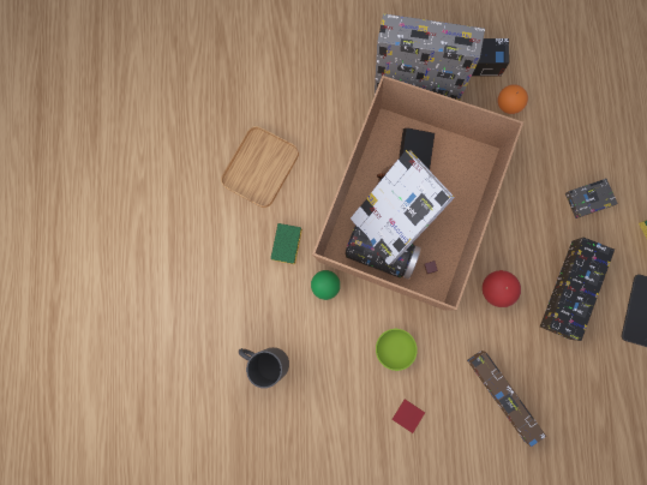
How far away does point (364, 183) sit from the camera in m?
1.228

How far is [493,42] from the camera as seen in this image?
3.864 feet

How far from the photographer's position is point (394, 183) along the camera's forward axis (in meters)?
1.077

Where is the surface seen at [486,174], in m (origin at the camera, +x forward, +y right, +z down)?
(1.210, 0.376, -0.157)

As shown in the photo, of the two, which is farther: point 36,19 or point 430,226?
point 36,19

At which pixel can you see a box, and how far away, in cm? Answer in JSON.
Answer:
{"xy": [591, 198], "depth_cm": 116.3}

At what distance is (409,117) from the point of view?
1.233 m

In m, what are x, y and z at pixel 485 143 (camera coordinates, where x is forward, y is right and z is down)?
(1.217, 0.376, -0.230)

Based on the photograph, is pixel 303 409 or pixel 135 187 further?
pixel 135 187

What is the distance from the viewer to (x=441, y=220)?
1204 millimetres

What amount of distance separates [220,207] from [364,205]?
0.355 metres

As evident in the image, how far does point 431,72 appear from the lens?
1.042 m

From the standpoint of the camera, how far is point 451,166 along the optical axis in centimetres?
121.8

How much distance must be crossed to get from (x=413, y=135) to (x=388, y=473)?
73.8cm

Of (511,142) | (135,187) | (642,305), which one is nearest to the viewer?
(511,142)

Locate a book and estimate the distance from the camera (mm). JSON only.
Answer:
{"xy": [401, 207], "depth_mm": 1072}

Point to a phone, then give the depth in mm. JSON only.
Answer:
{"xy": [645, 311], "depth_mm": 1142}

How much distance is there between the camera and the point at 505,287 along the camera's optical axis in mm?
1105

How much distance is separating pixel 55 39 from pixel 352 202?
87.8 centimetres

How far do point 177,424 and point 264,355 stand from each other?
250 millimetres
